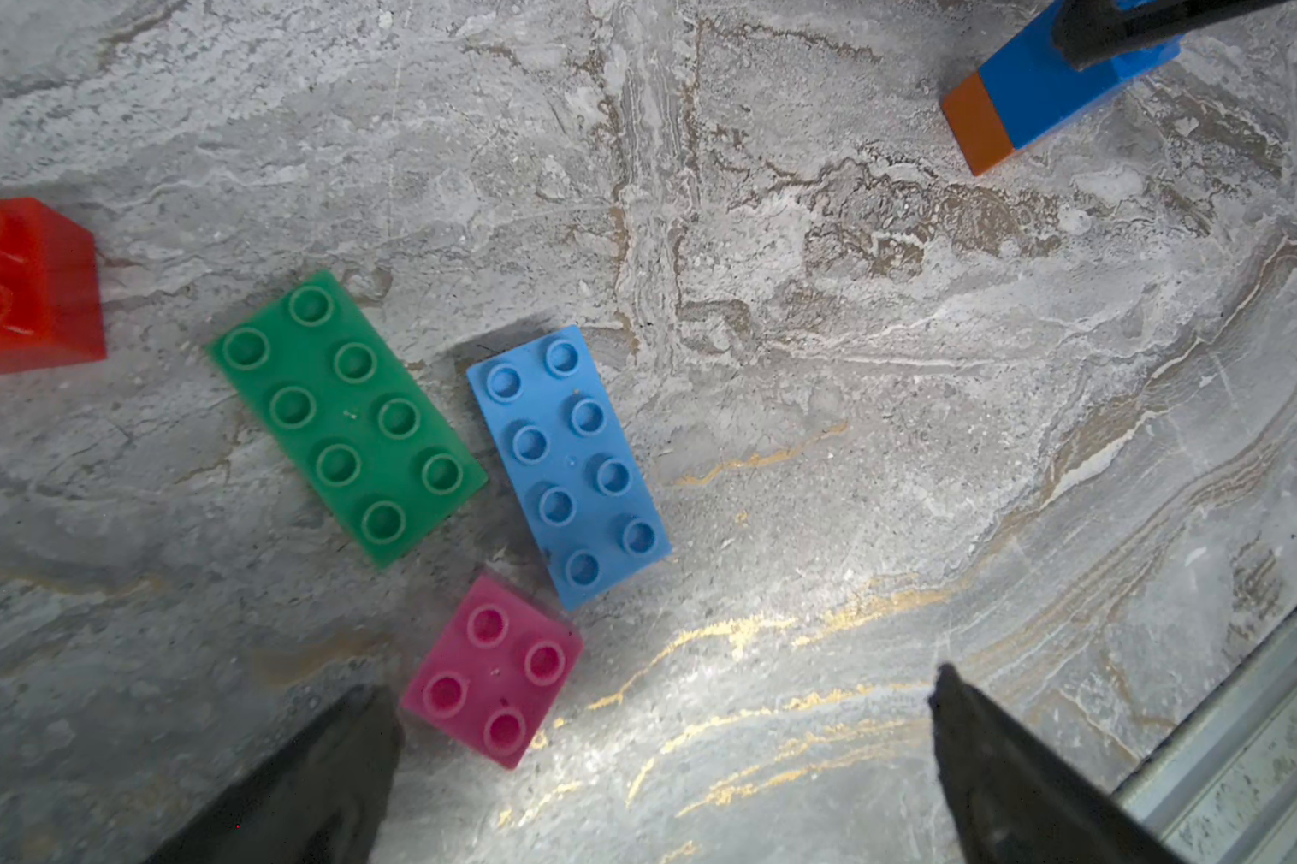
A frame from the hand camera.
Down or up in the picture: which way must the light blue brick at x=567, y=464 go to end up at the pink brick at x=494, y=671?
Down.
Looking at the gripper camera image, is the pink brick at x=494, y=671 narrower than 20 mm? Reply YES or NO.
NO.
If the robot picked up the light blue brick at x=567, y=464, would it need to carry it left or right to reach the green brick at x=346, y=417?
Left.
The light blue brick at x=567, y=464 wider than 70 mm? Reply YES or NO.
NO.
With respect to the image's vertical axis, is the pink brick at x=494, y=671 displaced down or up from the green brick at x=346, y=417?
Down.
